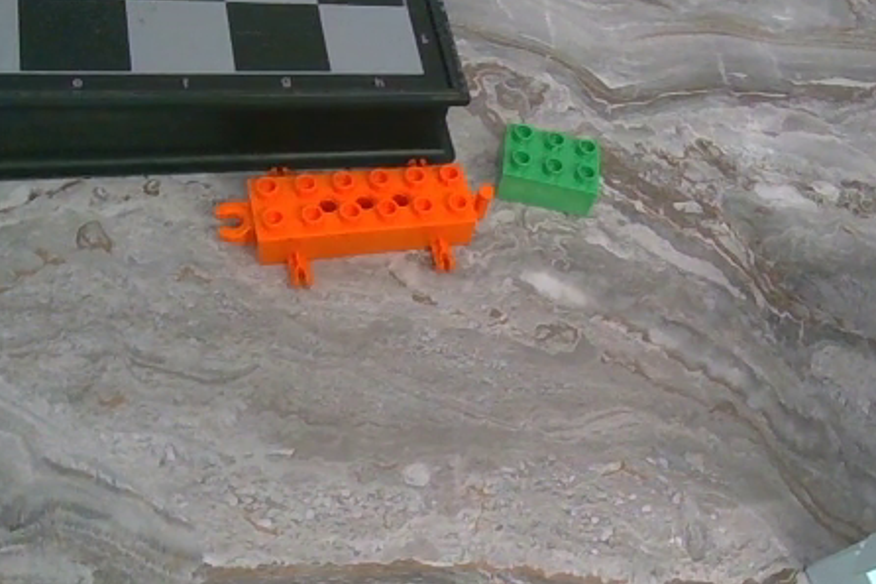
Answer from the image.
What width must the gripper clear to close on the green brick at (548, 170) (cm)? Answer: 4.8 cm
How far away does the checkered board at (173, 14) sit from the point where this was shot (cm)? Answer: 32.4 cm
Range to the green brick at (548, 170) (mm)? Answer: 367 mm
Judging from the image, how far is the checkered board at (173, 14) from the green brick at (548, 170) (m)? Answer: 0.175 m
